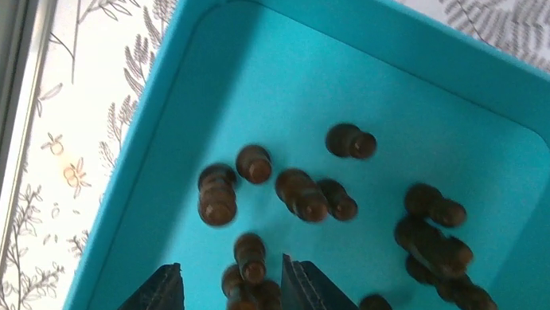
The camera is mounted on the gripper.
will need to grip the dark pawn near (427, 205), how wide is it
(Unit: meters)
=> 0.012 meters
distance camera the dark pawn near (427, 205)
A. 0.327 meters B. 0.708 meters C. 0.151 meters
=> C
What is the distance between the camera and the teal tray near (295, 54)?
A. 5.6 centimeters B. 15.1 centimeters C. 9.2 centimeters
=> B
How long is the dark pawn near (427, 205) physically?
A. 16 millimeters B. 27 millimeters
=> B
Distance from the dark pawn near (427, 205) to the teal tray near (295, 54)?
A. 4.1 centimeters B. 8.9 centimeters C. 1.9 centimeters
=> B
